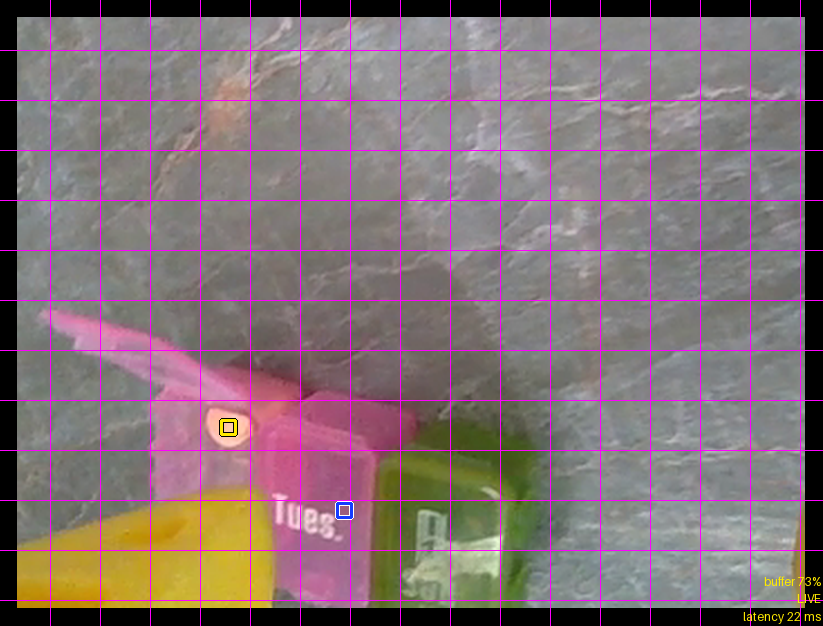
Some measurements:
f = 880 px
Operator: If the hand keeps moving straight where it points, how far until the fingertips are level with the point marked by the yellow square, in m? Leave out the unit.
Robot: 0.080
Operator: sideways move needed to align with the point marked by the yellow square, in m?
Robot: left: 0.066
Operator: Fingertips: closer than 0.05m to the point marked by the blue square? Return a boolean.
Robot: false
